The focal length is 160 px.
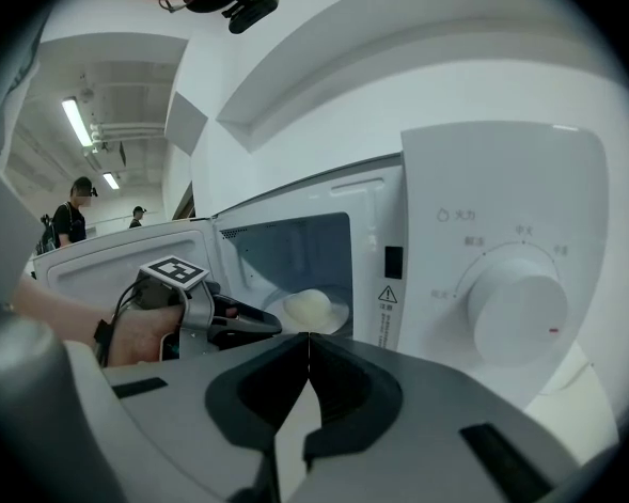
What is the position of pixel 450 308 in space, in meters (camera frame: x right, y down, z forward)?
(0.059, 0.025, 0.056)

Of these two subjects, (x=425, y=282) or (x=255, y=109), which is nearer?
(x=425, y=282)

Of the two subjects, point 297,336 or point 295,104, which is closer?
point 297,336

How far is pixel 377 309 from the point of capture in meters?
0.111

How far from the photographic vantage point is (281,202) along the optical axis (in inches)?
6.01

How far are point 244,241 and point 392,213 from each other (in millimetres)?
313

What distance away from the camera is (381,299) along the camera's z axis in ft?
0.352

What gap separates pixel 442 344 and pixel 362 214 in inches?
3.50

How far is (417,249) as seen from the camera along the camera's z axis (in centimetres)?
6.2

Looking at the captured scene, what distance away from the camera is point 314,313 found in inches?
10.05

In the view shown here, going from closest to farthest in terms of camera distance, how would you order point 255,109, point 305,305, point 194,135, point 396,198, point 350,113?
point 396,198
point 305,305
point 350,113
point 255,109
point 194,135

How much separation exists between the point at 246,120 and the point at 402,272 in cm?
84.9

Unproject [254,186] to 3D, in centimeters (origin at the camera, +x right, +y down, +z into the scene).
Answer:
(-26.6, -29.1, 66.7)

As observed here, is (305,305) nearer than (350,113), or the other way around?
(305,305)

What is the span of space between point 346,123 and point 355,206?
15.71 inches

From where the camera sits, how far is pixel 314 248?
0.461 m

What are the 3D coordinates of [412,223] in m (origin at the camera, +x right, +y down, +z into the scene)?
(0.041, -0.012, 0.060)

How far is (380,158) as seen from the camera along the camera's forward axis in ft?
0.284

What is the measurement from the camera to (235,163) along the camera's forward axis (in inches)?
23.82

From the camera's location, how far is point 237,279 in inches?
12.81

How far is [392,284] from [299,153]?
51.4 centimetres

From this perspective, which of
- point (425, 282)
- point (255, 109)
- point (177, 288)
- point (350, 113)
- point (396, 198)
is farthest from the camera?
point (255, 109)

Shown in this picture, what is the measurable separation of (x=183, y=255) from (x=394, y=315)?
330 mm
